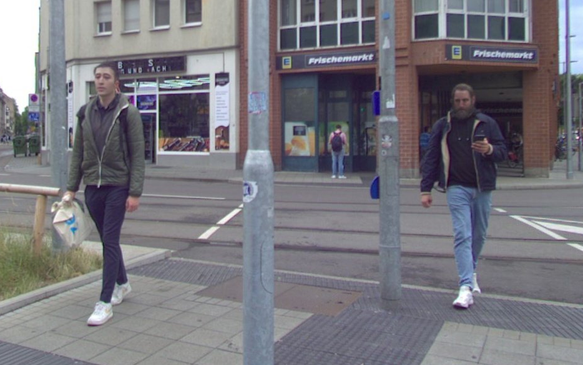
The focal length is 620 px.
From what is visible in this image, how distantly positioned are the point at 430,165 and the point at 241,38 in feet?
58.8

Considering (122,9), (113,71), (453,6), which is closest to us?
(113,71)

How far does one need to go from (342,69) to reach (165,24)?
8.29 meters

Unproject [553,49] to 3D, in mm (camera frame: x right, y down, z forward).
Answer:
(8670, -4421, 22489)

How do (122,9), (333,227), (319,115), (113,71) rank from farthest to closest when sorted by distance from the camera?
(122,9)
(319,115)
(333,227)
(113,71)

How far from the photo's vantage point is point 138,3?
2422 centimetres

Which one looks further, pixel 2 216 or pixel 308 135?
pixel 308 135

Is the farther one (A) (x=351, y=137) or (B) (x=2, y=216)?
(A) (x=351, y=137)

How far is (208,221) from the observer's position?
10445mm

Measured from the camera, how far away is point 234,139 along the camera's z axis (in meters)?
22.8

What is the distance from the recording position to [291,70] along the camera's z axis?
73.0ft

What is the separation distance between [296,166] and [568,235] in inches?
532

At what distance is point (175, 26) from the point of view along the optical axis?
918 inches

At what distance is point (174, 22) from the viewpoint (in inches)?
918

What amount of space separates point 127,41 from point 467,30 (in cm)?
1264

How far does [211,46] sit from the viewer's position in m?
22.8

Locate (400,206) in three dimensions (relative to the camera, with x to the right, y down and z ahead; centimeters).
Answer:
(82, 17, 507)

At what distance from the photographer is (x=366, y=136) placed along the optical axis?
77.9ft

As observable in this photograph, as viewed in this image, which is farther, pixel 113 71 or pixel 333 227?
pixel 333 227

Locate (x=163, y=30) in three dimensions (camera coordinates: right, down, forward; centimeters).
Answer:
(-497, -575, 2351)

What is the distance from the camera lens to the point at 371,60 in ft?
69.6

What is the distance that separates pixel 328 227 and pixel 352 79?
44.7 feet

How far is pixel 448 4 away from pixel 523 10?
3.64 metres
